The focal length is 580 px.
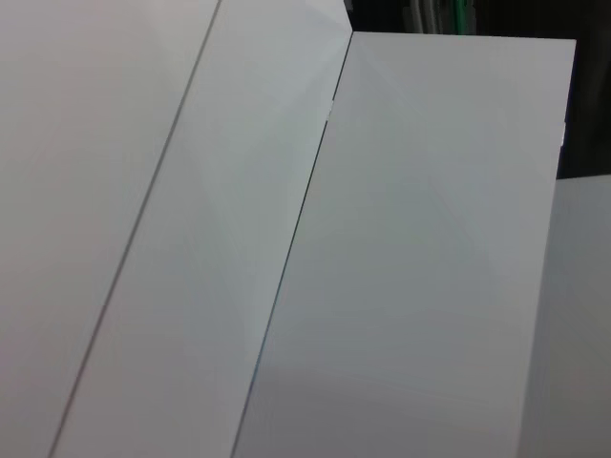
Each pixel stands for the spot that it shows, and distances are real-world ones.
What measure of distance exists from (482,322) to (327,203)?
293 millimetres

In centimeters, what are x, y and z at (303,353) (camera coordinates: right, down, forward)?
(0.6, 17.9, 85.2)

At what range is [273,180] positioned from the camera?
836 millimetres

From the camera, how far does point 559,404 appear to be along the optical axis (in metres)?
1.217

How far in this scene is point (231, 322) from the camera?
2.543 ft

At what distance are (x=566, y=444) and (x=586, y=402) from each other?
0.096 metres

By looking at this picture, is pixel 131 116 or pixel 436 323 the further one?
pixel 436 323

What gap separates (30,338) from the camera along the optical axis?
1.580ft

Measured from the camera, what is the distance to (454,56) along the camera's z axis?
3.193 feet

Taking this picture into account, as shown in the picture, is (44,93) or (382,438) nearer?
(44,93)

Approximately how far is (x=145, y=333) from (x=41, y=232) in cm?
18.0

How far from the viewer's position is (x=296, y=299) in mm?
883

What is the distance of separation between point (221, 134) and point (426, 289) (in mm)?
373

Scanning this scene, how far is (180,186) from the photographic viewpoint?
63.8 cm

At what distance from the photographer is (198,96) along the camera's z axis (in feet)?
2.117

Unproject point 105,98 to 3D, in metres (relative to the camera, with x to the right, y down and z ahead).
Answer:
(-0.172, -0.118, 0.521)

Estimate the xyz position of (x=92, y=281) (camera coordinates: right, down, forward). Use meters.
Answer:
(-0.189, 0.046, 0.536)

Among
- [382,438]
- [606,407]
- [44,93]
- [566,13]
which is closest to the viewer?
[44,93]

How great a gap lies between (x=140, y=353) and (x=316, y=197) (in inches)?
16.48

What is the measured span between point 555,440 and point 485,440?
0.539 meters

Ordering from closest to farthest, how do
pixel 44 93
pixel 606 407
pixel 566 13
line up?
pixel 44 93
pixel 606 407
pixel 566 13

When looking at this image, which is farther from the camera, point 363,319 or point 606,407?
point 606,407

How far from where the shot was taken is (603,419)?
118.3 cm
